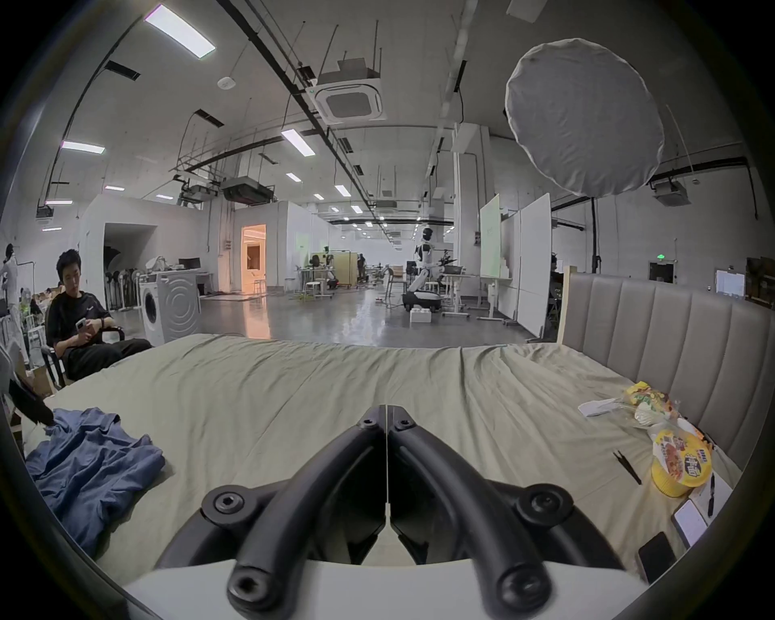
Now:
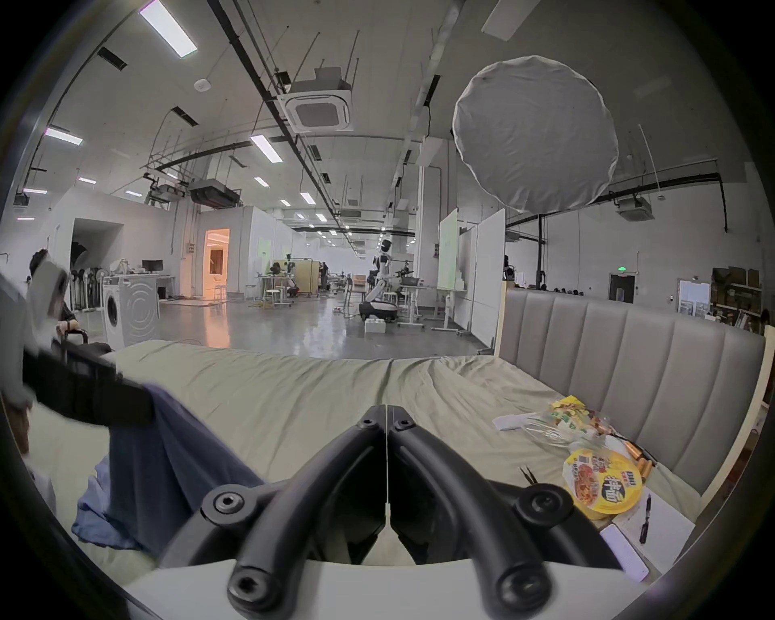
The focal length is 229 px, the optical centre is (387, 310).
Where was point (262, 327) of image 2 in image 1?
[303, 319]
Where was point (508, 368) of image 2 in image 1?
[575, 355]
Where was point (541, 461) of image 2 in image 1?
[629, 445]
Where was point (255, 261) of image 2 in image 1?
[293, 255]
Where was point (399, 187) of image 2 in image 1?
[433, 176]
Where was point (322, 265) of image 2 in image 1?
[360, 257]
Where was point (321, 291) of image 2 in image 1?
[360, 283]
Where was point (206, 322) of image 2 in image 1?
[246, 315]
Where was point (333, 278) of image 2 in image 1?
[371, 269]
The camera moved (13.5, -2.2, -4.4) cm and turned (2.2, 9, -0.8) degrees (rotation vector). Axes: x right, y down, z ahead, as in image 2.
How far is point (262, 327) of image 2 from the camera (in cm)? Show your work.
Same point in image 1: (303, 319)
Lens distortion: too large to triangulate
Depth by eye ≈ 349.6 cm
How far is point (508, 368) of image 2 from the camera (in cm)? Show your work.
Same point in image 1: (575, 355)
Lens distortion: too large to triangulate
Depth by eye ≈ 87.9 cm
